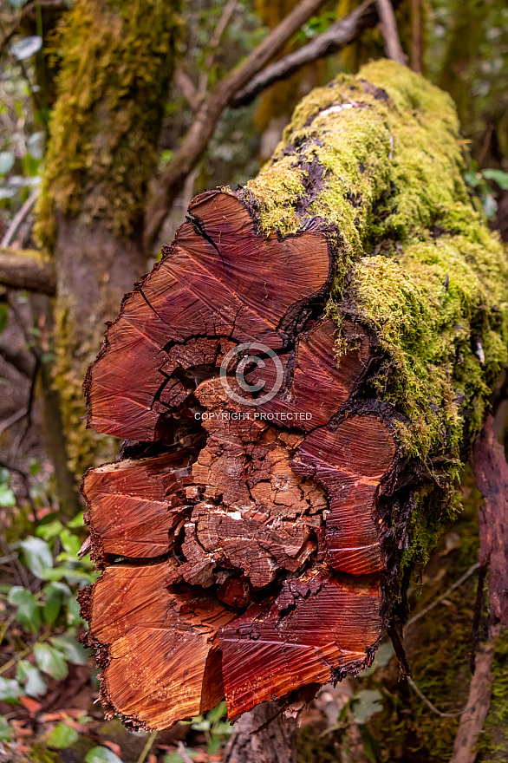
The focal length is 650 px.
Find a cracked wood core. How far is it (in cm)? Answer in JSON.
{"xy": [232, 477], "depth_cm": 58.4}
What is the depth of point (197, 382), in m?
0.608
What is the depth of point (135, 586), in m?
0.592
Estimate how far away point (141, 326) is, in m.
0.588
